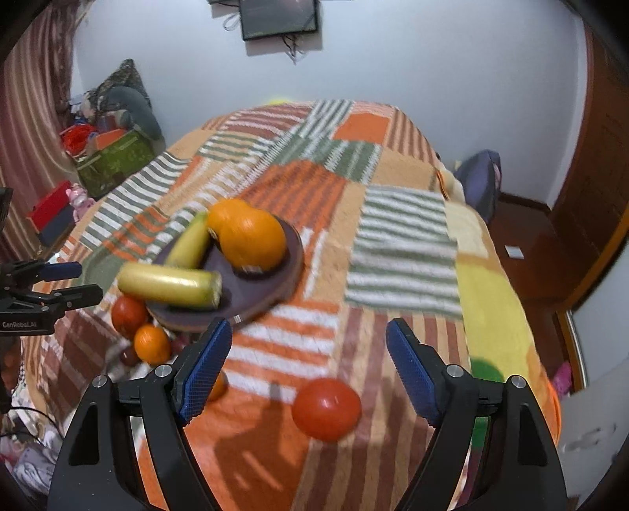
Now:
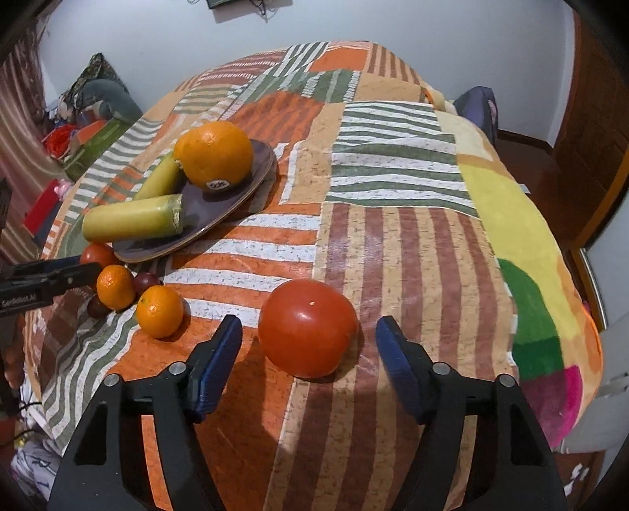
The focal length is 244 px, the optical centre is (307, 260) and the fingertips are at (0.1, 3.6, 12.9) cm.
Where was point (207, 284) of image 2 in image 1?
[243, 360]
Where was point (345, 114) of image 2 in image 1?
[365, 204]
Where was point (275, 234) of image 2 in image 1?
[301, 327]
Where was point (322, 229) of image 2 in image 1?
[339, 328]
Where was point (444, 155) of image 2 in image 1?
[445, 260]
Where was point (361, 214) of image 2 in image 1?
[371, 319]
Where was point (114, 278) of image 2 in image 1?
[154, 341]
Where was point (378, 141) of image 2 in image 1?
[391, 242]
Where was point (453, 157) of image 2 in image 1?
[453, 261]
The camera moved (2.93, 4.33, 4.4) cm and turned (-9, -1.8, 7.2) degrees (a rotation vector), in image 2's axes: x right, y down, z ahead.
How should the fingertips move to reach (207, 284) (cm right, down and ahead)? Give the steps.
In image 1: (243, 360)
Lens distortion: small
With the camera's turn undone = (243, 360) rotated by (9, 1.8, -7.2) degrees = (264, 323)
Disparity in x = 264 - 207 = 57 px
Pixels from centre = 264 - 307 = -43 px
Depth = (focal length · move right - pixels from centre · move ahead) / disparity = (244 · 2.93 - (-43) · 4.4) / 57 = (714.92 - (-189.2)) / 57 = 904.12 / 57 = 15.9 cm
Right of the camera ≈ -6.9 cm
Down from the camera ≈ 1.7 cm
Offset = (right, down, depth) - fingertips = (-6.9, 1.7, 15.9) - (0.1, 3.6, 12.9) = (-7.0, -1.9, 3.0) cm
Would the fingertips close on that exact spot? no
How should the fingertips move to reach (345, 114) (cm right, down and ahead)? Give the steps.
In image 1: (365, 204)
Lens distortion: too large to triangulate
Depth by eye ≈ 25.8 cm
Right of the camera ≈ 4.6 cm
Down from the camera ≈ -17.9 cm
Offset = (right, down, depth) - fingertips = (4.6, -17.9, 25.8) - (0.1, 3.6, 12.9) = (4.5, -21.5, 12.9) cm
Would the fingertips close on that exact spot? no
